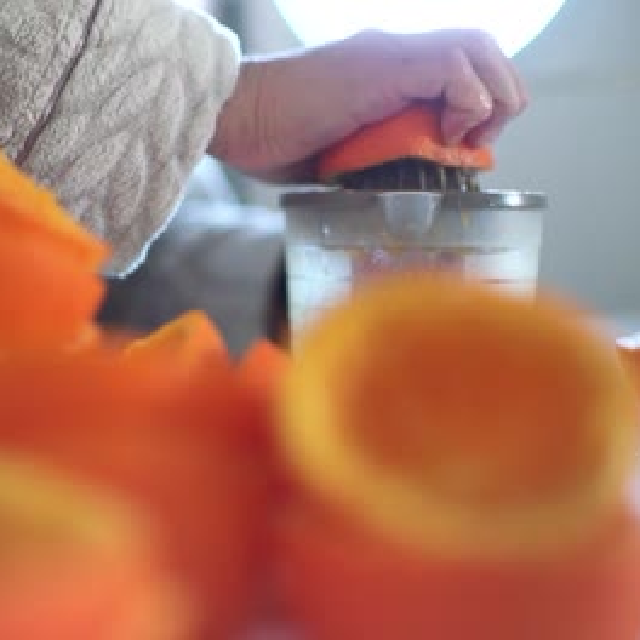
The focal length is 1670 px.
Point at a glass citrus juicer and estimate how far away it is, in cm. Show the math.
Pixel: (406, 219)
Edges: (287, 231), (546, 202)
Apparent size = √((546 - 287)² + (231 - 202)²) = 261 px
Real size ≈ 11.5 cm
Depth = focal length · real size / apparent size = 1670 · 11.5 / 261 = 73.6 cm
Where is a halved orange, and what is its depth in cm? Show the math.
Pixel: (461, 418)
Edges: (287, 384), (636, 452)
Apparent size = √((636 - 287)² + (452 - 384)²) = 356 px
Real size ≈ 8.0 cm
Depth = focal length · real size / apparent size = 1670 · 8.0 / 356 = 37.5 cm
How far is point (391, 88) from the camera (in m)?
0.740
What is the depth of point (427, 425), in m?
0.380
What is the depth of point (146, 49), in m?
0.626
